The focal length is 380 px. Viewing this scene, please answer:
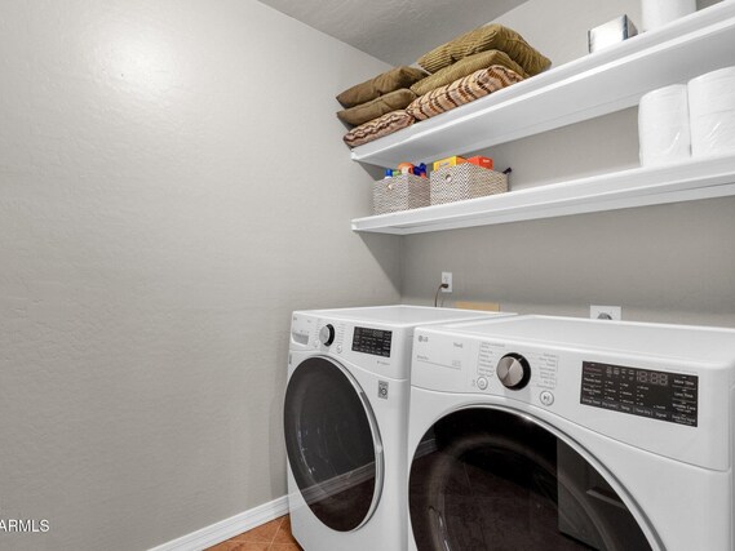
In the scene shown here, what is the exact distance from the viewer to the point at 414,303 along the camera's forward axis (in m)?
2.11

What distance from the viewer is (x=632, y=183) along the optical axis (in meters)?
1.05

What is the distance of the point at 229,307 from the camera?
155 centimetres

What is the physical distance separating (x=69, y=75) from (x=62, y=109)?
0.11m

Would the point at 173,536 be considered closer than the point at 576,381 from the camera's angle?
No

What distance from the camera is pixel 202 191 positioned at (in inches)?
58.6

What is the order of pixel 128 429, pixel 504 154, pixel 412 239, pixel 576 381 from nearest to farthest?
pixel 576 381
pixel 128 429
pixel 504 154
pixel 412 239

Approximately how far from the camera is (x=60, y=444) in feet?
3.93

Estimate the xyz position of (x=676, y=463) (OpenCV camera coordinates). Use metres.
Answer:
(0.45, 0.27, 0.55)

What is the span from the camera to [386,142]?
1786mm

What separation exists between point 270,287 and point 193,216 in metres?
0.42

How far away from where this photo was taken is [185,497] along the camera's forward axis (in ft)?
4.68

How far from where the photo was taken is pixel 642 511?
1.91 ft

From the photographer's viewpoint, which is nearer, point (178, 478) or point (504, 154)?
point (178, 478)

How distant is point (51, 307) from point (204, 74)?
1.01 metres

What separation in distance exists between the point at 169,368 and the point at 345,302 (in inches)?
32.5

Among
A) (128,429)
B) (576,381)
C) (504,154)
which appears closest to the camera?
(576,381)

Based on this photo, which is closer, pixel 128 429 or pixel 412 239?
pixel 128 429

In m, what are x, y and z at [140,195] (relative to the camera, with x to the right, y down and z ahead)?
(-0.81, -0.28, 1.36)

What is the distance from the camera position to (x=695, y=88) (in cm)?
95

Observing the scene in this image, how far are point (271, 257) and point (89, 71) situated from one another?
88 centimetres

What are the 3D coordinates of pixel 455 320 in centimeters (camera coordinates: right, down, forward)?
(28, 14, 121)

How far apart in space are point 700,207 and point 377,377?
113 centimetres
